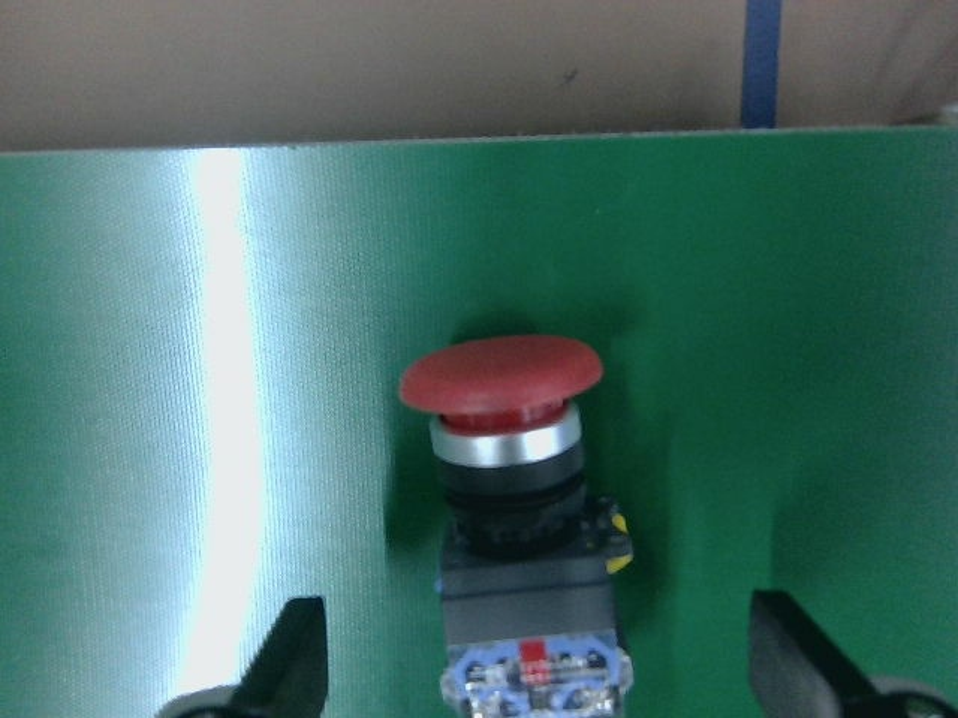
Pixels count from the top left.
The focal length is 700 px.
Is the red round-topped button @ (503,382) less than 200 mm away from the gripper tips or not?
yes
